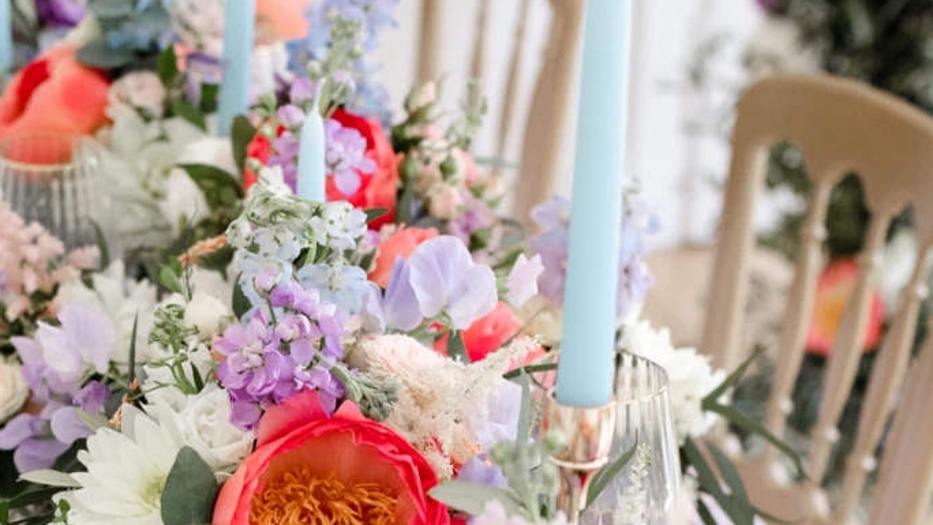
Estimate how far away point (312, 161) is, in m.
1.043
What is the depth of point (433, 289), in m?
1.051
